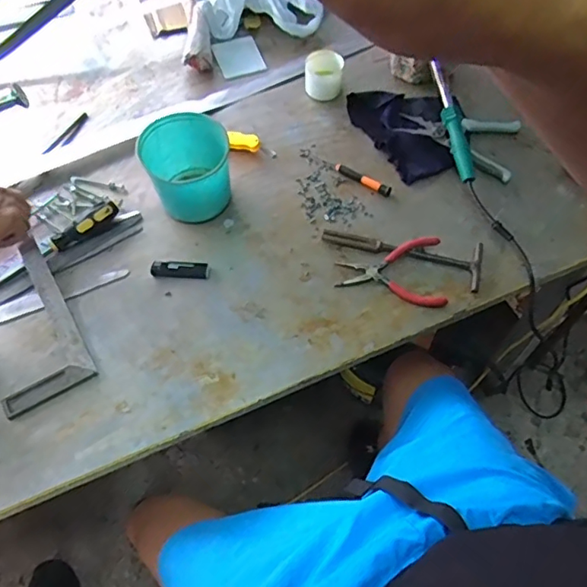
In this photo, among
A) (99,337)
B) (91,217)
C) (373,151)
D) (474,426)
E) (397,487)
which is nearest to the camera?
(397,487)

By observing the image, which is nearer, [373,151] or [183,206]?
[183,206]

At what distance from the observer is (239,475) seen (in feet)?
4.497

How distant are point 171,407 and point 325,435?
0.805 meters

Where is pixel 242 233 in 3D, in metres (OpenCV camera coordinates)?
(-0.074, -0.088, 0.794)

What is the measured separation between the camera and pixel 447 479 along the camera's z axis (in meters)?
0.561

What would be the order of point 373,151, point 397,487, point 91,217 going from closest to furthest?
point 397,487 < point 91,217 < point 373,151

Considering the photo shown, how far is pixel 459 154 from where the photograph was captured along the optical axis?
32.89 inches

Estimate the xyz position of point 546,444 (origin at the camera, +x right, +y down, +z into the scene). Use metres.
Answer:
(0.650, 0.388, 1.394)

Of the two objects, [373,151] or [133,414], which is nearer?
[133,414]

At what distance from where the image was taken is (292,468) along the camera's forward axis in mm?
1387

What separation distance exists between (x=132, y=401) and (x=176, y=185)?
0.293m

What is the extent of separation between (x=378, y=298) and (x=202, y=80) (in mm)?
541

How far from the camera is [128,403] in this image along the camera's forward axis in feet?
2.209

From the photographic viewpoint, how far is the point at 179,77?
1002mm

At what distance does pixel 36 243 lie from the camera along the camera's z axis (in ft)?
2.574

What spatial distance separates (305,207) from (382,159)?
154 millimetres

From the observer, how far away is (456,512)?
0.493 m

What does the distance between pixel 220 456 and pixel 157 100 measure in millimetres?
856

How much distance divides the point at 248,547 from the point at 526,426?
1055 mm

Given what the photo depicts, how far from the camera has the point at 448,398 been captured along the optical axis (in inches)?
28.05

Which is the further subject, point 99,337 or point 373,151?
point 373,151

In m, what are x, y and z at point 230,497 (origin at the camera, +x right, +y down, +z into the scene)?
(-0.157, 0.507, 1.359)
